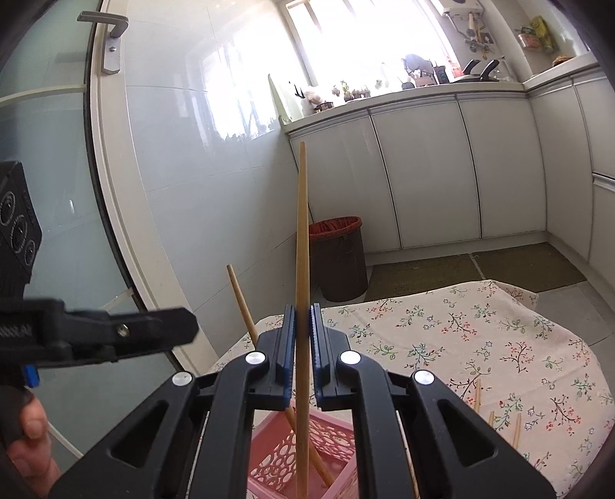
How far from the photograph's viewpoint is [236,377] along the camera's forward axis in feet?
0.221

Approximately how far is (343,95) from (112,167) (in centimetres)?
155.9

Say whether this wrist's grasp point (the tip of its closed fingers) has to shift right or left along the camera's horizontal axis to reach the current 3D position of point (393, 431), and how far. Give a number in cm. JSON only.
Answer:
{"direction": "right", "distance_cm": 2.2}

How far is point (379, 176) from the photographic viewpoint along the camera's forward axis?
3.112ft

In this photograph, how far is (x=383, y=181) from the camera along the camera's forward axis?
949 millimetres

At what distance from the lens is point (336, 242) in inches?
33.25

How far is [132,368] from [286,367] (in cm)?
35.1

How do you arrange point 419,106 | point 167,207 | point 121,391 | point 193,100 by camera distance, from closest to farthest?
point 121,391 < point 167,207 < point 193,100 < point 419,106

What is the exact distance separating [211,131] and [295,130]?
50.8 cm

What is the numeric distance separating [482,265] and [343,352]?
1.053 meters

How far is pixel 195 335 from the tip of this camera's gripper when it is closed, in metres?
0.060

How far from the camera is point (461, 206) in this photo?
849 mm

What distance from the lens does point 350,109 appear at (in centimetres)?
86.2

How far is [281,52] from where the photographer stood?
3.640ft

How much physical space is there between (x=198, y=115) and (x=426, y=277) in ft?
3.338

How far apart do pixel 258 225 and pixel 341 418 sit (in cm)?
65.8

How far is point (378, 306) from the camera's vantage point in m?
0.387

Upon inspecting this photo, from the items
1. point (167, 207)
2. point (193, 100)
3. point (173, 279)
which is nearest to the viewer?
point (173, 279)

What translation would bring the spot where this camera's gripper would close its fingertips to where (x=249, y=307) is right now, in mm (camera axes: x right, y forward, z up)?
(-161, 564, -124)

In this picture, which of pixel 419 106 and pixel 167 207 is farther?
pixel 419 106

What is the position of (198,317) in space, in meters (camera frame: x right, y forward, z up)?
(-0.252, 0.523, -0.153)

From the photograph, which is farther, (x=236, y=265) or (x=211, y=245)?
(x=236, y=265)

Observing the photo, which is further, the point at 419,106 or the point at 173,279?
the point at 419,106

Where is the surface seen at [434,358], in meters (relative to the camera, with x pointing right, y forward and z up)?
(0.169, 0.250, -0.133)

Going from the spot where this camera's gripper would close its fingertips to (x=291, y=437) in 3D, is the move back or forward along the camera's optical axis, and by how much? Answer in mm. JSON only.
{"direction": "forward", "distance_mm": 24}

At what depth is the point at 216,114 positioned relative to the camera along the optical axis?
2.057 feet

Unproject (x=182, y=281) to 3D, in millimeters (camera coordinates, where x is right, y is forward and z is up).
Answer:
(-278, 496, -63)
